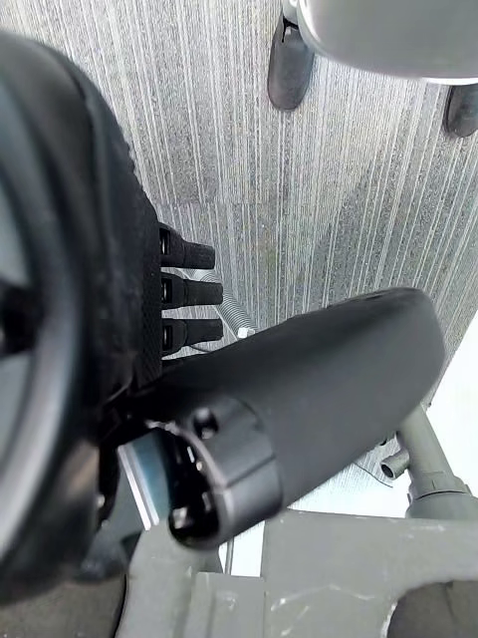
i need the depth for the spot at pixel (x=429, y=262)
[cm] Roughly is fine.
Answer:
Estimated at 68 cm.
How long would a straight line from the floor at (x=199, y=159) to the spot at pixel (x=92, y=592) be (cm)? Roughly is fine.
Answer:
About 62 cm, straight-line.
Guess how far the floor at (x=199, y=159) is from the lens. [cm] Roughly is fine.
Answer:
Roughly 59 cm.
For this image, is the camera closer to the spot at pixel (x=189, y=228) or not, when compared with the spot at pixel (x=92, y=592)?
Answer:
nope
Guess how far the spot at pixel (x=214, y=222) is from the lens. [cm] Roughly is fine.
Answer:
66 cm, roughly.
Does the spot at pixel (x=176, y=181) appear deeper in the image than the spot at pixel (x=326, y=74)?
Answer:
yep
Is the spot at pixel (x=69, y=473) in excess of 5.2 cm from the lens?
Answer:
nope
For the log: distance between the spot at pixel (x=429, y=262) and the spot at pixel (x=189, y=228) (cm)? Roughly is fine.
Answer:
~54 cm
